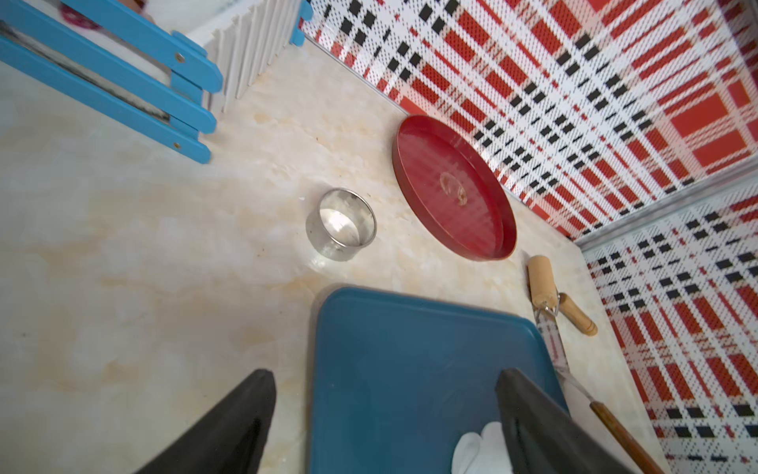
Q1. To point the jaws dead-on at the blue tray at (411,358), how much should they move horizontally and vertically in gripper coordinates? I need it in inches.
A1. Right by 1.2 inches / down by 5.7 inches.

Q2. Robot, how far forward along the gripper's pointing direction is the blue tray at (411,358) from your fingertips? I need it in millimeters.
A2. 131 millimeters.

